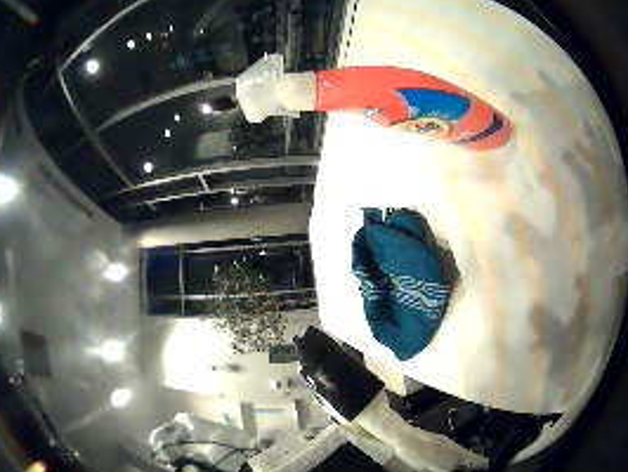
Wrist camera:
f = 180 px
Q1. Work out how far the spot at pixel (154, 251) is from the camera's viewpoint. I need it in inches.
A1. 136.5in

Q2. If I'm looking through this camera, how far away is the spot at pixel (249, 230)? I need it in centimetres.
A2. 292.6cm

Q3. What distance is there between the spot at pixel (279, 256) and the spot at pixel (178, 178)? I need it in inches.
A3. 102.6in

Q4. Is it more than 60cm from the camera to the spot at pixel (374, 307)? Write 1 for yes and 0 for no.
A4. 0

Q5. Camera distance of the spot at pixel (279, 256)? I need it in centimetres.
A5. 403.9cm

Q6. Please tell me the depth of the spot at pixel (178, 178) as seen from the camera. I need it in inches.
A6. 82.1in

